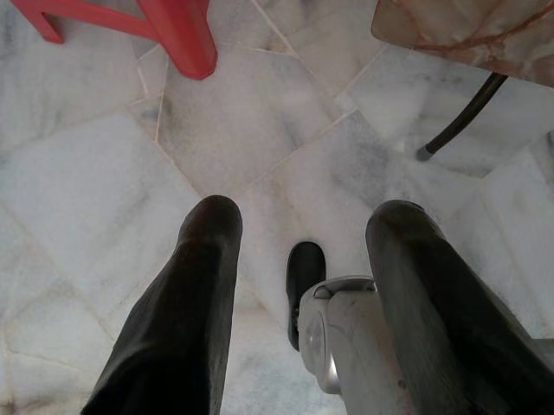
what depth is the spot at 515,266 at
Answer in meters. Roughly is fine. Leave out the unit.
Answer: 0.67
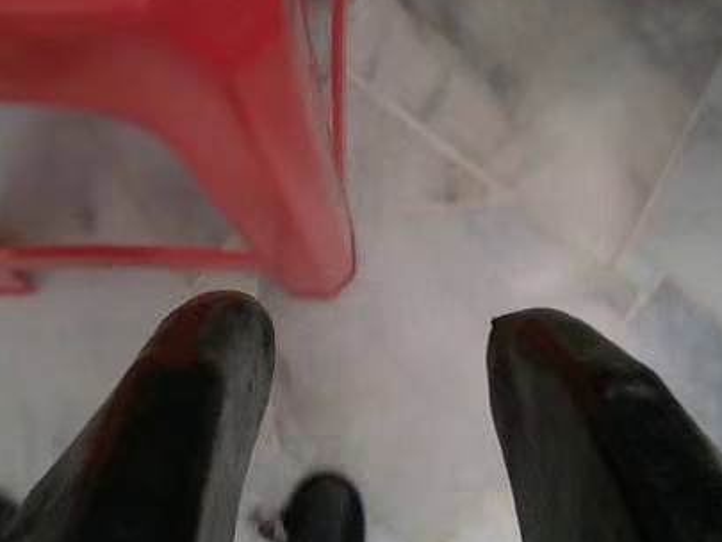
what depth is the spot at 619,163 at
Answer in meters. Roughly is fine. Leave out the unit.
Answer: 0.68
